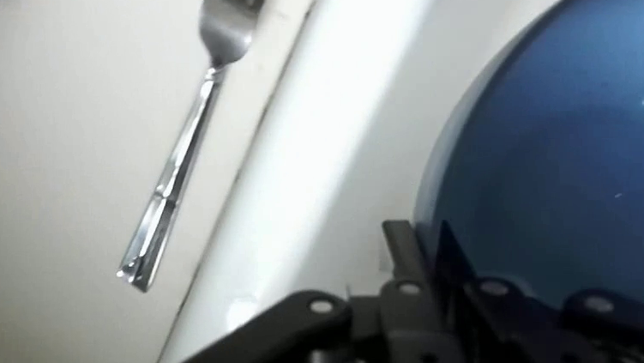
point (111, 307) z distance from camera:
34 cm.
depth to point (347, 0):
26 cm.
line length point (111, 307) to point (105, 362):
3 cm.
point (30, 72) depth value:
32 cm.
